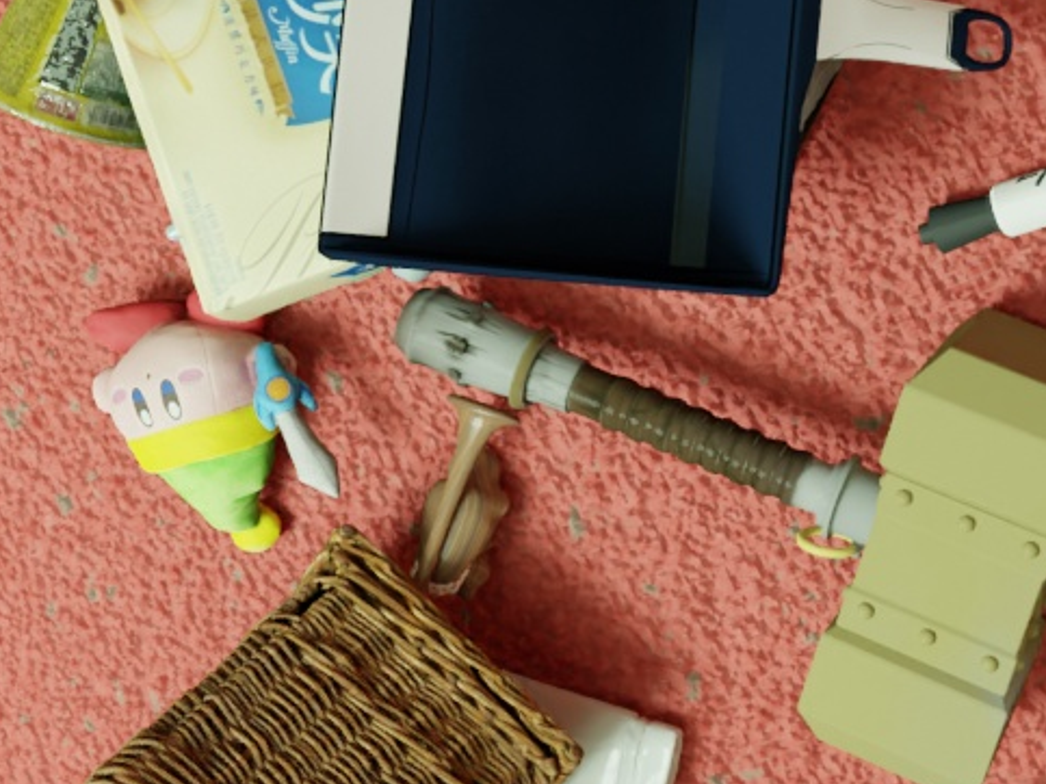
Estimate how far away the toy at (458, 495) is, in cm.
97.2
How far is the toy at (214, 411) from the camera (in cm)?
99.7
